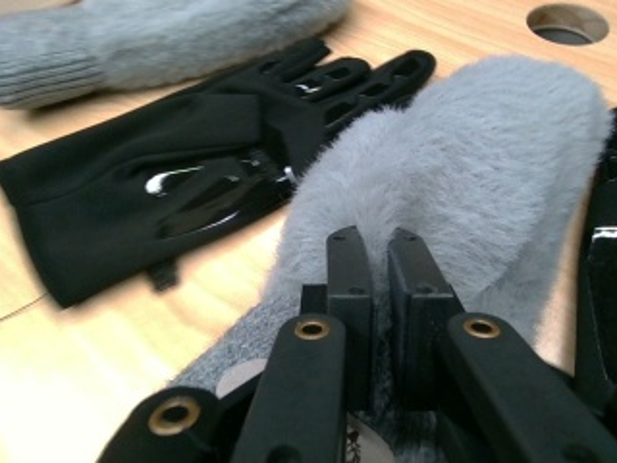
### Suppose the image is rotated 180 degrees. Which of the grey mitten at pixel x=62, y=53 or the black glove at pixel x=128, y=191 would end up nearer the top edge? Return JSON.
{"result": "the black glove"}

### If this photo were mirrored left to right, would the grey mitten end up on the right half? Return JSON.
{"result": "yes"}

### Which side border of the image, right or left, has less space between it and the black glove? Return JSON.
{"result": "left"}

